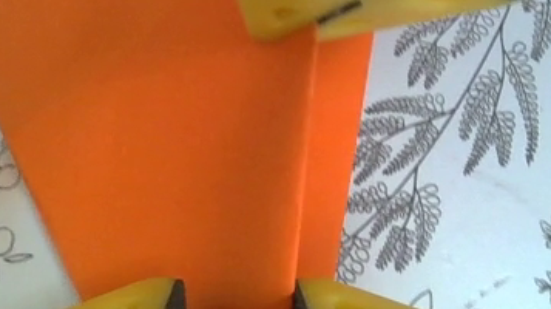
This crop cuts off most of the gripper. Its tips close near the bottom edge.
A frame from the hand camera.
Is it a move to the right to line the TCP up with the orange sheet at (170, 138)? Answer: No.
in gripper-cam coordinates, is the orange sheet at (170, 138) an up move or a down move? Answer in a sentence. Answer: Move up in the image.
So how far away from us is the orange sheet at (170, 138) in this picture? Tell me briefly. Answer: Close to 112 millimeters.
